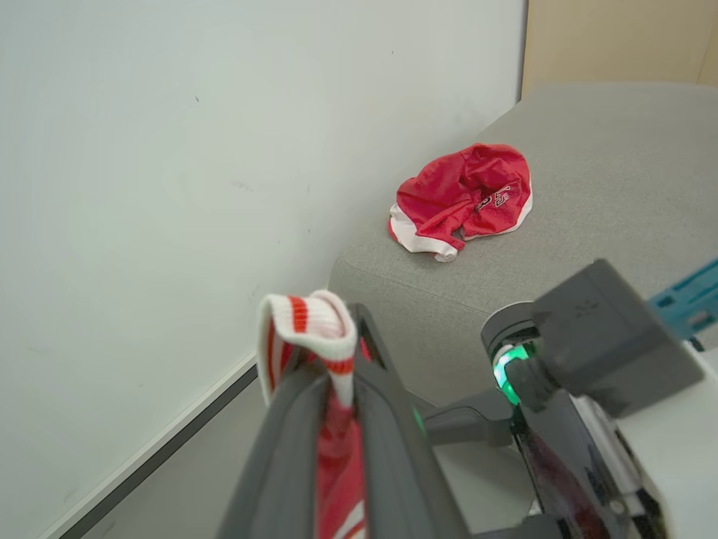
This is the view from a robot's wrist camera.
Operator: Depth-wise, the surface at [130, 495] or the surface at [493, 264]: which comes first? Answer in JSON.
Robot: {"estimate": "surface at [493, 264]"}
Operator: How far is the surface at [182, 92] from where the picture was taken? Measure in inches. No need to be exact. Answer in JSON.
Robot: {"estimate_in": 23}
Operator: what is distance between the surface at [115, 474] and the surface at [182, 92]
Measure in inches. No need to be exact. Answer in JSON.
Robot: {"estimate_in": 28}
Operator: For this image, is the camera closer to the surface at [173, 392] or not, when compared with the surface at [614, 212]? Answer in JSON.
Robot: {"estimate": false}
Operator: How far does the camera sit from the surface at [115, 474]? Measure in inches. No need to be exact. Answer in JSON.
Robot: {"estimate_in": 25}
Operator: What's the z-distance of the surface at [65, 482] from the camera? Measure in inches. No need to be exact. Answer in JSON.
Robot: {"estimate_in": 23}
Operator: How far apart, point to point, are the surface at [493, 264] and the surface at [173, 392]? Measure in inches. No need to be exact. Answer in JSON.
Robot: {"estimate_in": 26}
